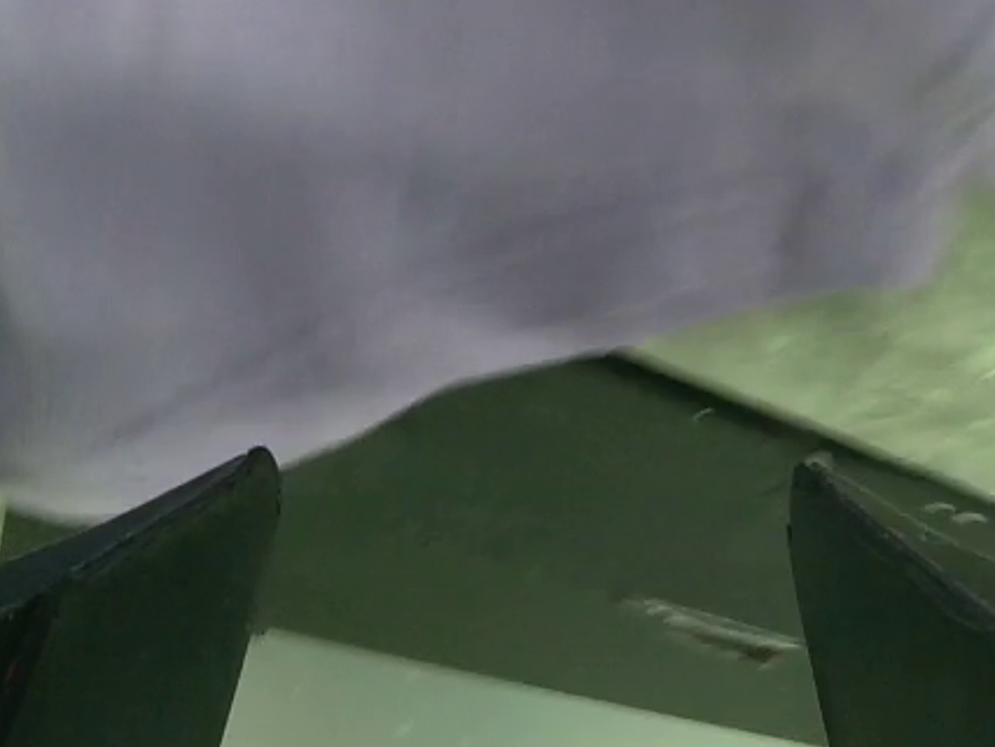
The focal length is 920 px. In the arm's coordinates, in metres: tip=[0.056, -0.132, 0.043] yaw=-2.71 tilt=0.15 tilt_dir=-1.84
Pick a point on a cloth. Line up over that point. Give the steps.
Cloth: at (272, 124)
Spot straight below the gripper: (518, 320)
Error right in the image ≈ -0.039 m
Error up in the image ≈ 0.043 m
Image right, in the arm's axes = (cos(yaw), sin(yaw)) = (cos(-2.71), sin(-2.71)) = (-0.908, -0.418)
Image up, in the arm's axes = (-sin(yaw), cos(yaw)) = (0.418, -0.908)
Move = error right · image right + error up · image up = -0.039 · (-0.908, -0.418) + 0.043 · (0.418, -0.908) = (0.053, -0.023) m
New position = tip + move = (0.056, -0.132) + (0.053, -0.023) = (0.109, -0.155) m
Length of the move = √(0.053² + (-0.023)²) = 0.058 m
Lined up to begin with (within 0.02 m)? 0.058 ≥ 0.02, so no
